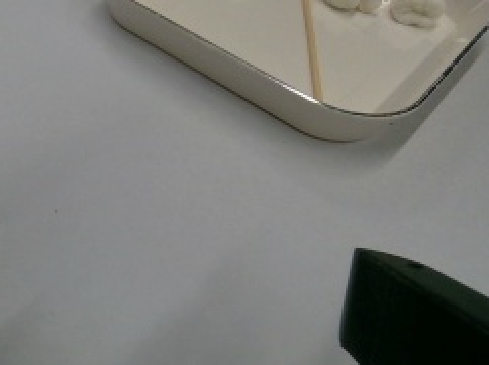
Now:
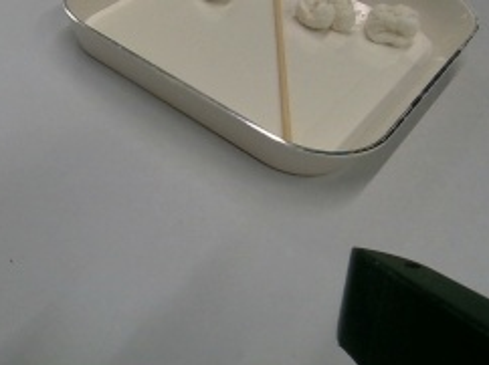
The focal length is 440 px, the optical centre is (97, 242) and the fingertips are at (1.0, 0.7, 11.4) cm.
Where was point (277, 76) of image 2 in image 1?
[307, 50]
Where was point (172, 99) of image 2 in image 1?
[207, 67]
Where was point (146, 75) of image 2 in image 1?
[183, 43]
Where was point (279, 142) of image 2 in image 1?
[315, 103]
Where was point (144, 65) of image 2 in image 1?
[181, 33]
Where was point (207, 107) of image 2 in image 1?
[243, 72]
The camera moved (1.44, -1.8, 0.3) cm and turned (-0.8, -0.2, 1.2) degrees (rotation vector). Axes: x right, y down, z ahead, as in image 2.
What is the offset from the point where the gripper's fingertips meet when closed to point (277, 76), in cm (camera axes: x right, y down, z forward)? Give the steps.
Match in image 1: (307, 50)
Lens distortion: small
Corrected for the turn = (307, 50) rotated by (0.8, 0.2, -1.2) degrees = (306, 38)
Disparity in y = 38 − 76 = -38 px
Pixels from centre = 38 − 242 = -204 px
Depth = (focal length × move down − pixels from centre × move ahead) ÷ disparity = (440 × (-1.8) − (-204) × 0.3) ÷ (-38) = (-792 − (-61.2)) ÷ (-38) = -730.8 ÷ (-38) = 19.2 cm
Right of the camera = (x − centre x) × depth ÷ focal length = (277 − 97) × 19.2 ÷ 440 = 7.9 cm
Down from the camera = (y − centre y) × depth ÷ focal length = (76 − 242) × 19.2 ÷ 440 = -7.2 cm
From the fingertips = (right, down, depth) − fingertips = (7.9, -7.2, 19.2) − (1.0, 0.7, 11.4) = (6.9, -7.9, 7.8) cm
Would closing now pinch that exact spot? no
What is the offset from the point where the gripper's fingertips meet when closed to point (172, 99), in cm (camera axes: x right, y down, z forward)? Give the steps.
Match in image 1: (207, 67)
Lens distortion: small
Corrected for the turn = (207, 67) rotated by (0.8, 0.2, -1.2) degrees = (205, 57)
Disparity in y = 57 − 99 = -42 px
Pixels from centre = 57 − 242 = -185 px
Depth = (focal length × move down − pixels from centre × move ahead) ÷ disparity = (440 × (-1.8) − (-185) × 0.3) ÷ (-42) = (-792 − (-55.5)) ÷ (-42) = -736.5 ÷ (-42) = 17.5 cm
Right of the camera = (x − centre x) × depth ÷ focal length = (172 − 97) × 17.5 ÷ 440 = 3.0 cm
Down from the camera = (y − centre y) × depth ÷ focal length = (99 − 242) × 17.5 ÷ 440 = -5.7 cm
From the fingertips = (right, down, depth) − fingertips = (3.0, -5.7, 17.5) − (1.0, 0.7, 11.4) = (2.0, -6.4, 6.1) cm
Would closing now pinch that exact spot? no
